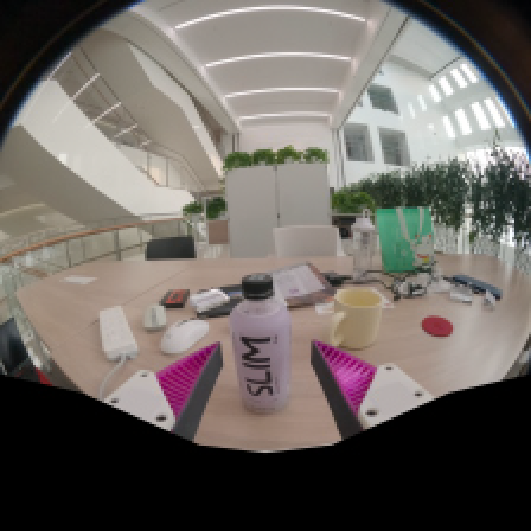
The estimated width of the white bottle located at (x=261, y=328) is 5.1 cm.
Straight-line distance, the notebook located at (x=302, y=285) to the red lid located at (x=437, y=325): 39.5 cm.
Looking at the white bottle located at (x=261, y=328) and the red lid located at (x=437, y=325), what sits nearer the lens is the white bottle.
The camera sees the green translucent jug located at (x=404, y=238) at a depth of 66.9 cm.
